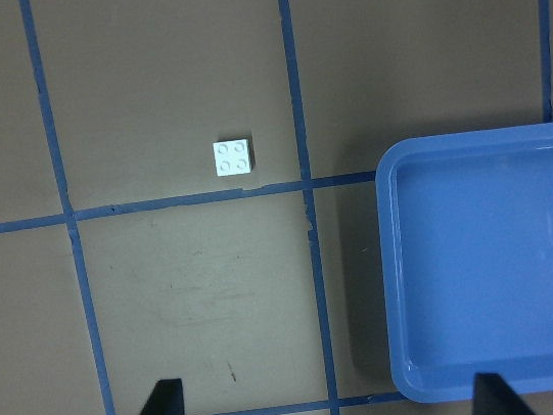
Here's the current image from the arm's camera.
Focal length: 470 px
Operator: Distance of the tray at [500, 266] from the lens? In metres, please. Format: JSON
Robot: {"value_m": 0.478}
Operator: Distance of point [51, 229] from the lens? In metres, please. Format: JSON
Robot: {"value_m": 0.486}
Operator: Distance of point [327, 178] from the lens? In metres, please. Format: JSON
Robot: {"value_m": 0.471}
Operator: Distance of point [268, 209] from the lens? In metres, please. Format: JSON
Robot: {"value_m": 0.477}
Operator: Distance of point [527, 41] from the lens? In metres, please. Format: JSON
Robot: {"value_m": 0.447}
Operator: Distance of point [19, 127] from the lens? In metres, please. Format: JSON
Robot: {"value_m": 0.471}
